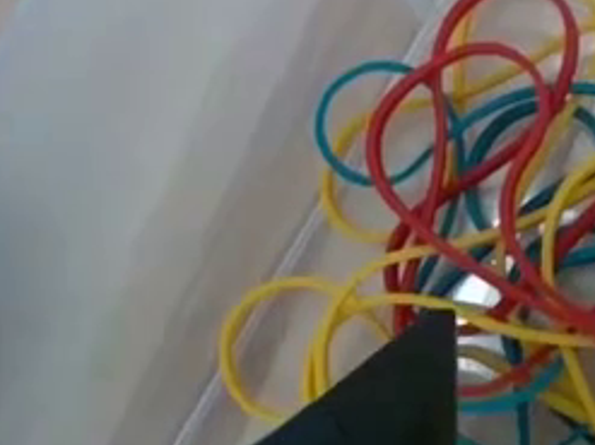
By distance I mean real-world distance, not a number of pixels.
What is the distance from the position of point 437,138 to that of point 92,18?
98 millimetres

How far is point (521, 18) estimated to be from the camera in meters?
0.157

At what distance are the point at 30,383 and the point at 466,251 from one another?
0.109m

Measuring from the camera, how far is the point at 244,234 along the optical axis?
17.7 cm

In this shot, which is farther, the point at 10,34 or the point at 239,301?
the point at 10,34

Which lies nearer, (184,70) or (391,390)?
(391,390)

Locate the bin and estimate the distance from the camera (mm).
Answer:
(186,128), 187 mm

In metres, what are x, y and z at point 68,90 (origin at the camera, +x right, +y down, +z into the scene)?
(-0.053, -0.032, 0.202)

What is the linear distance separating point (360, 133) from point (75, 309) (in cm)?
7.7

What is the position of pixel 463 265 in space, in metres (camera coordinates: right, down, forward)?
(0.029, 0.008, 0.133)

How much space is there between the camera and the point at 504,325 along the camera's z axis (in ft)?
0.420

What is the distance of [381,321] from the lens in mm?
153

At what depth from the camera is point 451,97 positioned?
0.152 m

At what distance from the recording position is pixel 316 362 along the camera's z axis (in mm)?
160

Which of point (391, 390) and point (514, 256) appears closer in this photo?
point (391, 390)

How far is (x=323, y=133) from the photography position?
0.549ft

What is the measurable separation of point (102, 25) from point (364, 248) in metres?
0.088

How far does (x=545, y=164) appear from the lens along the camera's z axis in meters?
0.142
